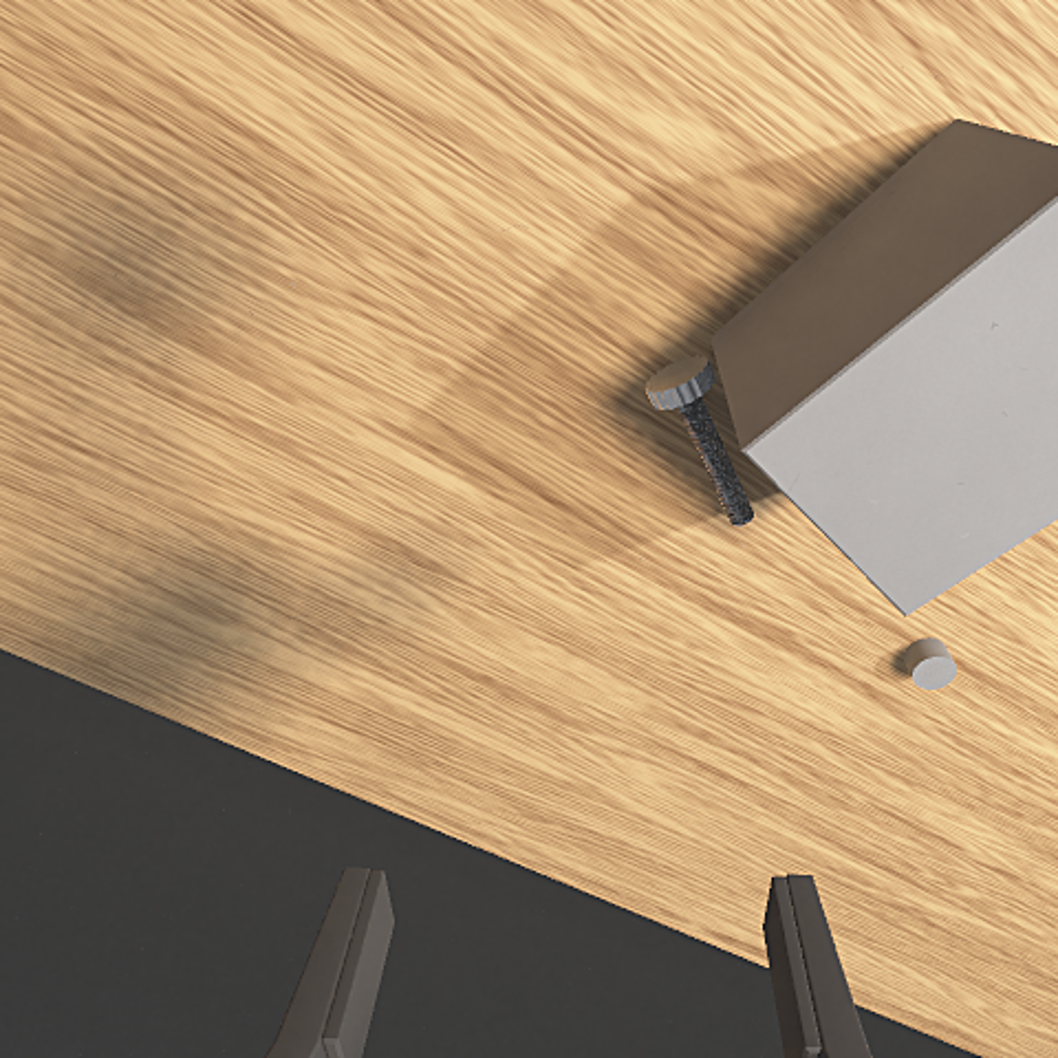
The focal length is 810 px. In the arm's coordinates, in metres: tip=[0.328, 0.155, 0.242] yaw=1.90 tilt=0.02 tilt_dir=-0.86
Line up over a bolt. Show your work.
Bolt: at (686, 393)
Where the gripper would land: (604, 403)
Error right in the image ≈ 0.028 m
Error up in the image ≈ 0.014 m
Image right, in the arm's axes = (cos(yaw), sin(yaw)) = (cos(1.90), sin(1.90)) = (-0.323, 0.946)
Image up, in the arm's axes = (-sin(yaw), cos(yaw)) = (-0.946, -0.323)
Move = error right × image right + error up × image up = 0.028 × (-0.323, 0.946) + 0.014 × (-0.946, -0.323) = (-0.022, 0.022) m
Target = tip + move = (0.328, 0.155) + (-0.022, 0.022) = (0.306, 0.177) m
Length of the move = √((-0.022)² + 0.022²) = 0.031 m
Lined up already (within 0.02 m)? 0.031 ≥ 0.02, so no
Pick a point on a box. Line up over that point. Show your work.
Box: at (968, 360)
Where the gripper would land: (604, 403)
Error right in the image ≈ 0.088 m
Error up in the image ≈ 0.051 m
Image right, in the arm's axes = (cos(yaw), sin(yaw)) = (cos(1.90), sin(1.90)) = (-0.323, 0.946)
Image up, in the arm's axes = (-sin(yaw), cos(yaw)) = (-0.946, -0.323)
Move = error right × image right + error up × image up = 0.088 × (-0.323, 0.946) + 0.051 × (-0.946, -0.323) = (-0.077, 0.067) m
Target = tip + move = (0.328, 0.155) + (-0.077, 0.067) = (0.251, 0.222) m
Length of the move = √((-0.077)² + 0.067²) = 0.102 m
Lined up already (within 0.02 m)? 0.102 ≥ 0.02, so no
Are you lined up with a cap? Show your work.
Cap: at (929, 664)
Where the gripper would land: (604, 403)
Error right in the image ≈ 0.139 m
Error up in the image ≈ -0.112 m
Image right, in the arm's axes = (cos(yaw), sin(yaw)) = (cos(1.90), sin(1.90)) = (-0.323, 0.946)
Image up, in the arm's axes = (-sin(yaw), cos(yaw)) = (-0.946, -0.323)
Move = error right × image right + error up × image up = 0.139 × (-0.323, 0.946) + (-0.112) × (-0.946, -0.323) = (0.061, 0.168) m
Target = tip + move = (0.328, 0.155) + (0.061, 0.168) = (0.389, 0.323) m
Length of the move = √(0.061² + 0.168²) = 0.179 m
Lined up (within 0.02 m)? 0.179 ≥ 0.02, so no
